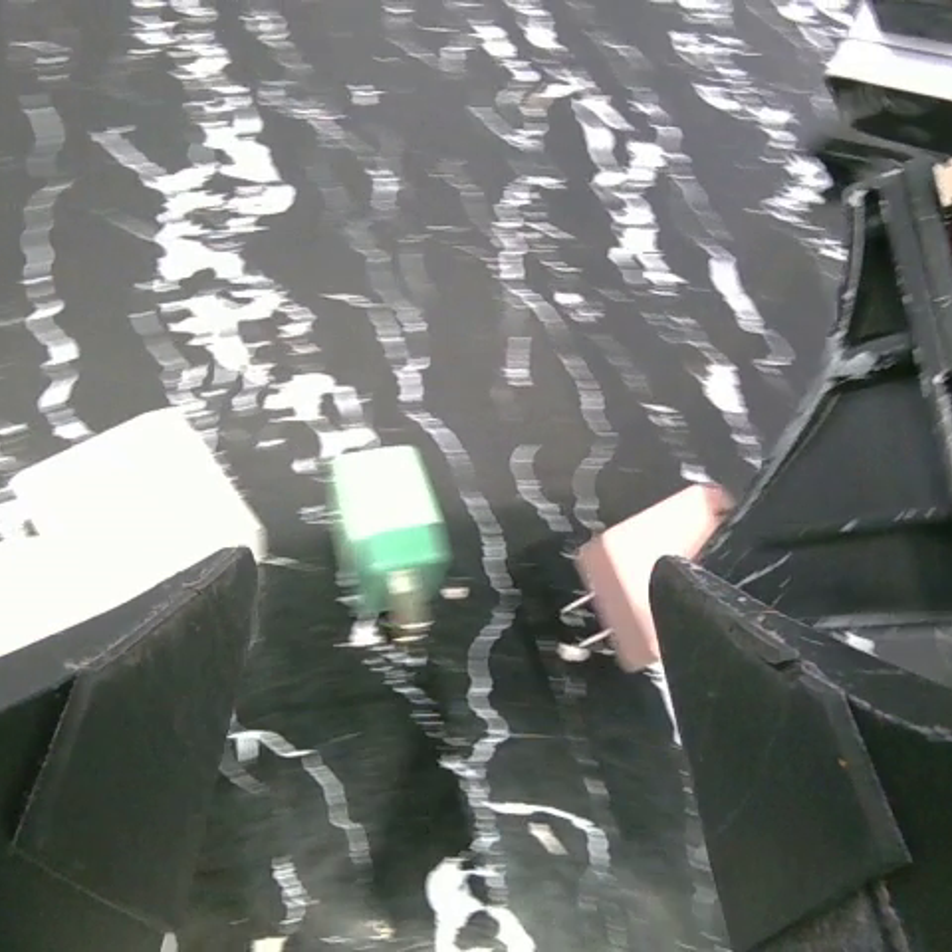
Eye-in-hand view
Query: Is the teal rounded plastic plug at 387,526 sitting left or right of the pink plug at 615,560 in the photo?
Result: left
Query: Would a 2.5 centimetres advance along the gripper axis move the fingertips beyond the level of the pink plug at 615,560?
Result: no
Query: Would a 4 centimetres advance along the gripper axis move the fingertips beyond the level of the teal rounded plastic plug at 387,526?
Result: no
